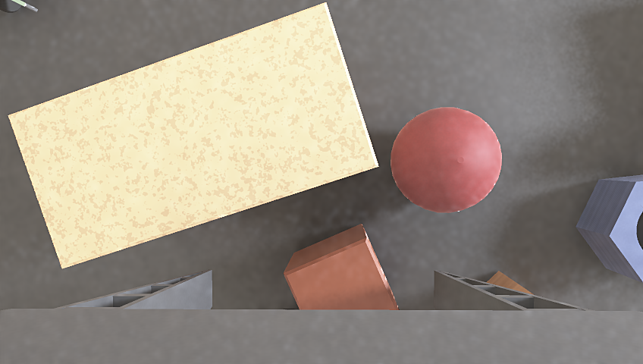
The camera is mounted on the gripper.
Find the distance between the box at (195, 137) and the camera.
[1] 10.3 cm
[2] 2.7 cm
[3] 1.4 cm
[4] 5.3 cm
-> 1
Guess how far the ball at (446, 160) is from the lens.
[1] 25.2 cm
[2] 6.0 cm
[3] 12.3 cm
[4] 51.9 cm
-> 3
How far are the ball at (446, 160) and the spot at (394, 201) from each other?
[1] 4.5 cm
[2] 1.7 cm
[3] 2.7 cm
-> 1
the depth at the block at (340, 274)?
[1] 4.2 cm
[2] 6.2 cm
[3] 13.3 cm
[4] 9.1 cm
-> 3
